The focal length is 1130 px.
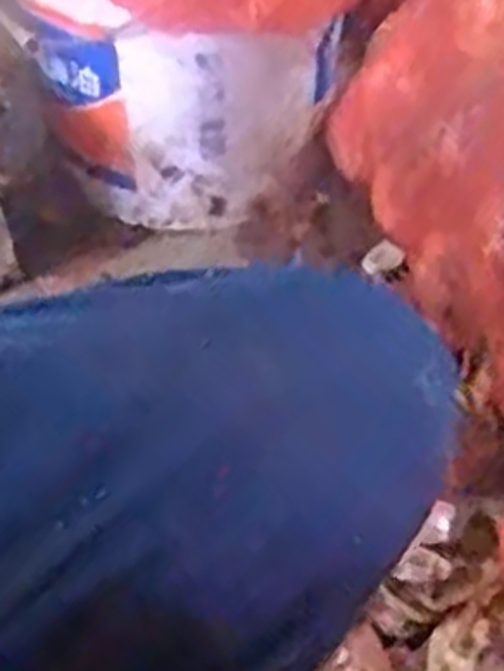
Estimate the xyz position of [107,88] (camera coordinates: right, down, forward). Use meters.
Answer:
(-0.108, -0.187, 0.853)

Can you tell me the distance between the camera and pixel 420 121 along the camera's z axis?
777mm

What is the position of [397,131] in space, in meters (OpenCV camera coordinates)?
(0.105, -0.147, 0.805)

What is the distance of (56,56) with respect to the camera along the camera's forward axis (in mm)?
854

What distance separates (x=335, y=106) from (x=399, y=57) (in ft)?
0.316

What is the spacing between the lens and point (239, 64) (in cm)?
83.7

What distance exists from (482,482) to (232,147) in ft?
1.158

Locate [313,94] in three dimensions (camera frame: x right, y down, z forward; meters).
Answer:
(0.050, -0.195, 0.904)

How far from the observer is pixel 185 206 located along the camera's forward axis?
928mm

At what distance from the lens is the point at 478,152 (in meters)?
0.715

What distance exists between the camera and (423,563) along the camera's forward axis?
0.667 metres

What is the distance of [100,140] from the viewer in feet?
2.969

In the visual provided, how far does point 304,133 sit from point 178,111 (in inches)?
4.90

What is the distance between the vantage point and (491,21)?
731 mm

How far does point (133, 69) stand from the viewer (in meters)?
0.826

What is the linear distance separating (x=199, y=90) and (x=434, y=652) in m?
0.441
